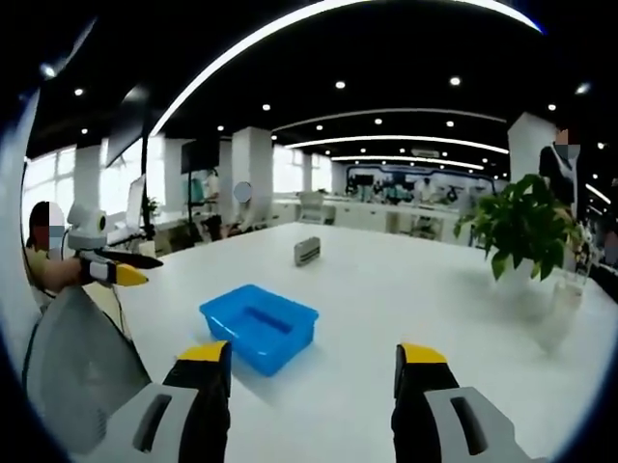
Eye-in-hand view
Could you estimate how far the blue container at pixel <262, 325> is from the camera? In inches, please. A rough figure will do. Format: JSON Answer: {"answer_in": 13}
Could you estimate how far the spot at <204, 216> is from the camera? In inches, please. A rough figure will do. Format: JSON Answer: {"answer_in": 84}
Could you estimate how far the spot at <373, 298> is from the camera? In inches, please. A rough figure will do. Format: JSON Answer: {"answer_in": 17}
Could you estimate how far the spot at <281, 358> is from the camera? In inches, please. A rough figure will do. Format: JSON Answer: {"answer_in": 9}
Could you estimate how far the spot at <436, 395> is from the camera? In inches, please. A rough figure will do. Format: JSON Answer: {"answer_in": 3}
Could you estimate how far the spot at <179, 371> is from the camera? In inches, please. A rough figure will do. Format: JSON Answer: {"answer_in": 4}
